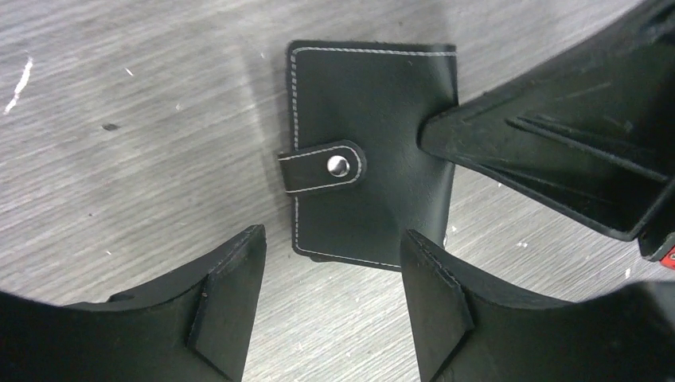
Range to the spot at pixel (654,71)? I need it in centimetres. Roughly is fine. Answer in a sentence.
The spot at pixel (654,71) appears at a camera distance of 10 cm.

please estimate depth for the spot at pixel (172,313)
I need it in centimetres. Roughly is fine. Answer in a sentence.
The spot at pixel (172,313) appears at a camera distance of 7 cm.

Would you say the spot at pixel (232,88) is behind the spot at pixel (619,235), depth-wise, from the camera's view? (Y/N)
Y.

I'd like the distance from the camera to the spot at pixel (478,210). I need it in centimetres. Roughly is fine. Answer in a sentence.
The distance from the camera to the spot at pixel (478,210) comes out to 23 cm.

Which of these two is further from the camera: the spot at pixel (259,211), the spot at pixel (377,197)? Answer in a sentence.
Comparing the spot at pixel (377,197) and the spot at pixel (259,211), the more distant object is the spot at pixel (259,211).

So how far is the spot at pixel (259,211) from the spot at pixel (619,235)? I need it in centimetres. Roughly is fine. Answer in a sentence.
From the spot at pixel (259,211) to the spot at pixel (619,235) it is 15 cm.

